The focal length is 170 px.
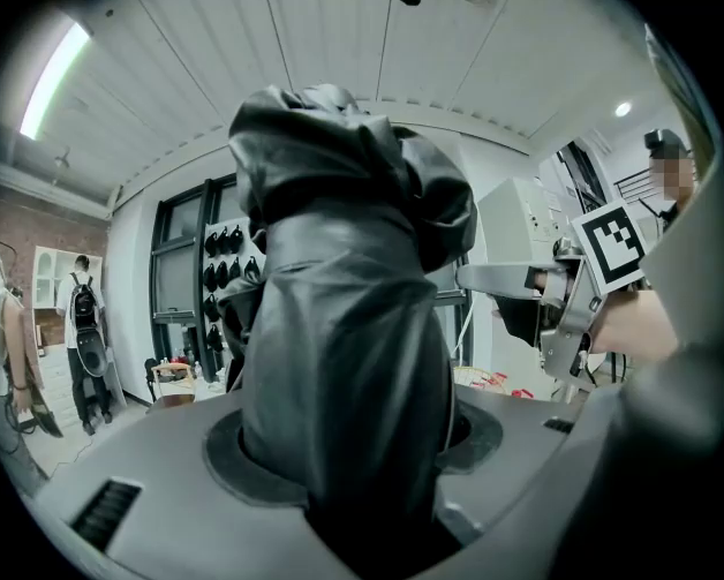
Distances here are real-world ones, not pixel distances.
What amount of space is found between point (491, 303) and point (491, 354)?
40.7 centimetres

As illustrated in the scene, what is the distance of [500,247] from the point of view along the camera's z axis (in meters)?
1.02

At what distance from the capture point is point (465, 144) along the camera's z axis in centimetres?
124.6

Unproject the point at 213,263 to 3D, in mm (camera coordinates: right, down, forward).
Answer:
(-1468, -268, 1410)

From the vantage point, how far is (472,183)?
47.93 inches

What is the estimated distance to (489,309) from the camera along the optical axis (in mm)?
1204

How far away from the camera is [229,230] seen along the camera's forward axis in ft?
4.74

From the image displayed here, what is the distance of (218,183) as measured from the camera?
147.5cm

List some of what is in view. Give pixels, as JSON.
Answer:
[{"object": "umbrella", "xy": [340, 344]}]

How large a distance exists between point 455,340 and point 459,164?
1708mm

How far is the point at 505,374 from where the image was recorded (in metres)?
0.97

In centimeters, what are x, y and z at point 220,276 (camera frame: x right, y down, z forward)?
(-134.2, -13.6, 138.6)

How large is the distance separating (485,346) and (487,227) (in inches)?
37.65

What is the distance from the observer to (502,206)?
37.52 inches
